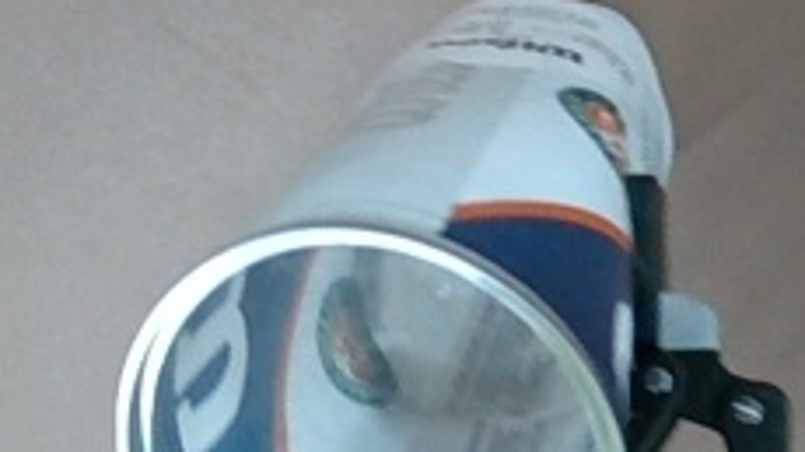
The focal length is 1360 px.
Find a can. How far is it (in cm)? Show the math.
Position in the image: (323, 366)
Endpoints: (122, 372), (633, 235)
Apparent size = √((633 - 122)² + (372 - 235)²) = 529 px
True size ≈ 8.9 cm
Depth = focal length · true size / apparent size = 1360 · 8.9 / 529 = 22.9 cm
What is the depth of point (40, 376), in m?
0.470
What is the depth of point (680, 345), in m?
0.285
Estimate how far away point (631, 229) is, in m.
0.265
